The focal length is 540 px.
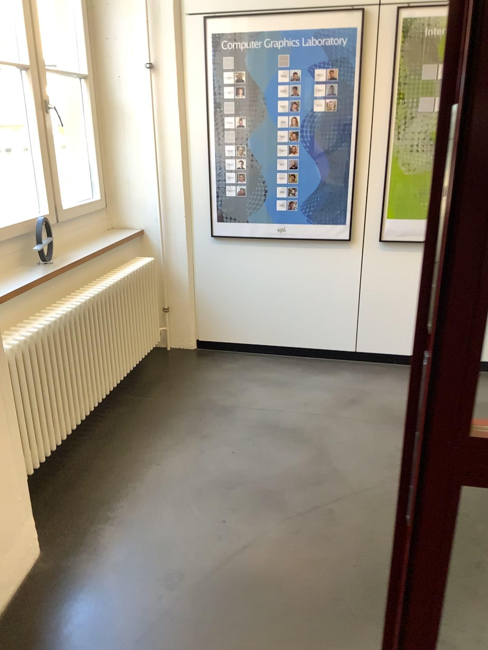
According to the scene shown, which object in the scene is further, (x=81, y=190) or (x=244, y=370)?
(x=244, y=370)

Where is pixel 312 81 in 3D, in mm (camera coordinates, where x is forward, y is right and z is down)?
(3160, 407, -1385)

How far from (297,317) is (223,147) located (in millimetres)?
1218

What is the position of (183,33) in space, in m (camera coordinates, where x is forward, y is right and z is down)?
(3.22, -0.36, -1.70)

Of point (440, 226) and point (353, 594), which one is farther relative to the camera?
point (353, 594)

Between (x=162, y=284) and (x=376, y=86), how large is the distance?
1.86 m

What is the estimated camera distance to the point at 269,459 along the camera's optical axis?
2.65m

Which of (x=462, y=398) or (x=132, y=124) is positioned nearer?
(x=462, y=398)

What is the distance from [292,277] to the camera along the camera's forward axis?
3.61 meters

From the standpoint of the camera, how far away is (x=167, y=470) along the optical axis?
2574mm

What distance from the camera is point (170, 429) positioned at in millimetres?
2916

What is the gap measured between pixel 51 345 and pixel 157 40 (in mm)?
2006

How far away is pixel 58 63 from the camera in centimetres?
301

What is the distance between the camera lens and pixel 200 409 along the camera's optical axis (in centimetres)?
312

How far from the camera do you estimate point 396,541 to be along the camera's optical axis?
38.5 inches

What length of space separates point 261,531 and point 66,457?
1077 millimetres

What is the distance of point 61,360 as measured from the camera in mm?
2484

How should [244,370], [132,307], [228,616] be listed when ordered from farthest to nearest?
[244,370], [132,307], [228,616]

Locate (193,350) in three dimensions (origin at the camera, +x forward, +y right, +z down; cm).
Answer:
(390, -36, 23)

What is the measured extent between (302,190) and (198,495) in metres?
1.96

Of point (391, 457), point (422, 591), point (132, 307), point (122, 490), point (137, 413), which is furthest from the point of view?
point (132, 307)

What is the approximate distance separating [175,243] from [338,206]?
3.67ft

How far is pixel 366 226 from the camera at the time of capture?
339cm
